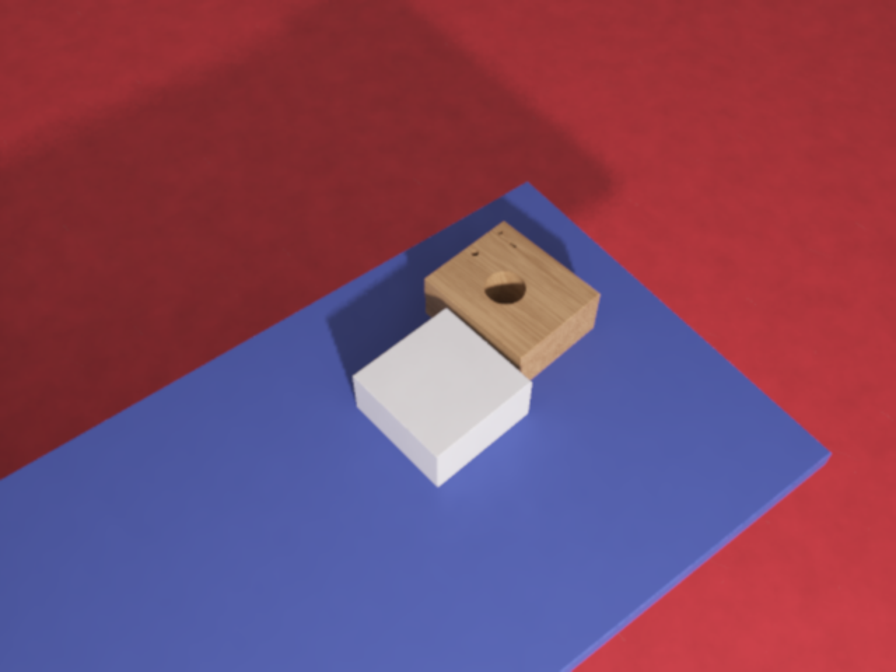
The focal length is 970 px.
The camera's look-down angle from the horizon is 54 deg.
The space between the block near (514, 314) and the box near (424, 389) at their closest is 1 cm.
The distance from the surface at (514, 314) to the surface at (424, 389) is 15 cm.
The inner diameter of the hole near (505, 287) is 5 cm.
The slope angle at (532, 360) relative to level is 90 deg.
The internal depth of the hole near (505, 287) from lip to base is 6 cm.
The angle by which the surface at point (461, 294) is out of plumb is 90 deg.
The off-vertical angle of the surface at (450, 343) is 90 deg.
